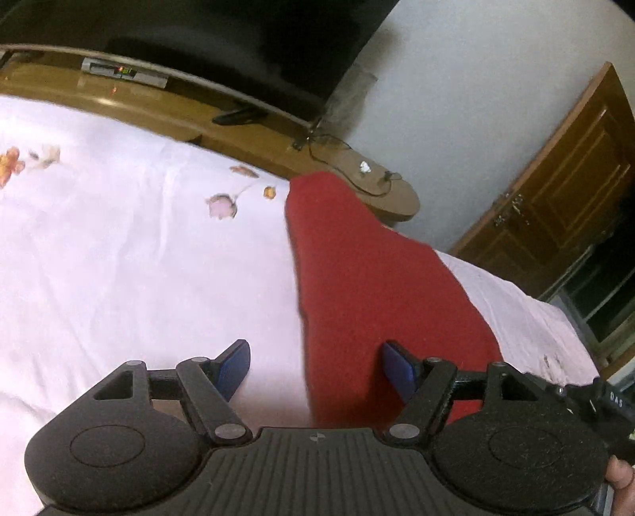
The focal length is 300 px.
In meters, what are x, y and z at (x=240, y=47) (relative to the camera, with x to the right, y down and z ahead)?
(-0.177, -0.518, 0.505)

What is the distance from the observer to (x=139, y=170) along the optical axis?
0.207m

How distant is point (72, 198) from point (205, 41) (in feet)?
1.918

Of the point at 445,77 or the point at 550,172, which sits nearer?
the point at 445,77

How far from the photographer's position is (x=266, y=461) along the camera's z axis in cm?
5.1

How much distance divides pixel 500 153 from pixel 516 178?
186 millimetres

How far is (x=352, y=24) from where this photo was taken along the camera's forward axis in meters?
0.494

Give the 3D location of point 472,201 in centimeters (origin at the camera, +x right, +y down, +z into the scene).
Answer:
(71.9, -34.1, 120.6)

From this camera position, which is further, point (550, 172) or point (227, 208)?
point (550, 172)

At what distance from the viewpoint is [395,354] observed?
13.2 cm

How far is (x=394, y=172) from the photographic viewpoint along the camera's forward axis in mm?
1077

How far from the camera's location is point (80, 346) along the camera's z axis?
0.338ft

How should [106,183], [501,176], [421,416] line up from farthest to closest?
[501,176], [106,183], [421,416]

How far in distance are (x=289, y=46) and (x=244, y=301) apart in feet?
2.093

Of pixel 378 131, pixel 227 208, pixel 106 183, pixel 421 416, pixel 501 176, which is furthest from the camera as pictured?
pixel 501 176

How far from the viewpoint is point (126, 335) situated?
0.123 m

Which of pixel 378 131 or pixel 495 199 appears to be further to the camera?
pixel 495 199

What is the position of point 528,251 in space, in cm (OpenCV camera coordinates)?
(115.9, -12.6, 131.5)

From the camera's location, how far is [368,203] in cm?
71.5

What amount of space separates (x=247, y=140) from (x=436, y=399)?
0.643 m

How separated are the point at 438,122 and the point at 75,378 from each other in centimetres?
118.8

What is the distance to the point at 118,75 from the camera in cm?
47.3

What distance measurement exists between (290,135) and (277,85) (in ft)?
0.543
